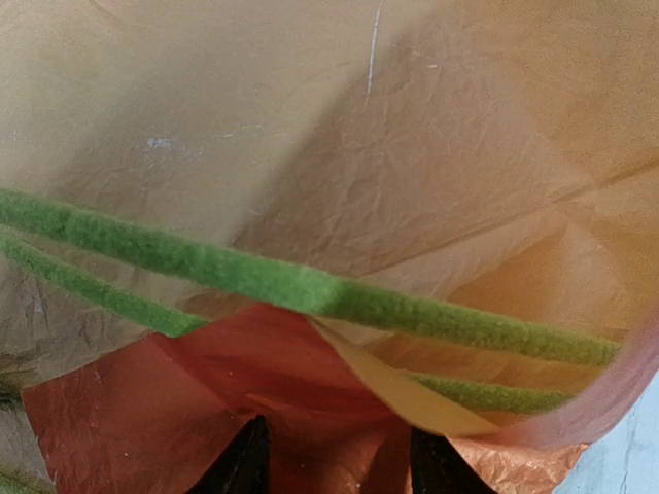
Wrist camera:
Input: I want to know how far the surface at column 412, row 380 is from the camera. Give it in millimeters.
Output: I'd say 104 mm.
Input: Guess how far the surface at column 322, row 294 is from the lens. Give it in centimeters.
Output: The surface at column 322, row 294 sits about 10.8 cm away.
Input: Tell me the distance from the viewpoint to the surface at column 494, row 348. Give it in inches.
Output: Maybe 4.3 in.
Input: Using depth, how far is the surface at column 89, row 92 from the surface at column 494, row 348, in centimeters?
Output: Around 19.8 cm.
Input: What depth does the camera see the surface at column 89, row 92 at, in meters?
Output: 0.119 m.
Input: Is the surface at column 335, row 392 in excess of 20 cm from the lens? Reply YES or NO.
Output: NO
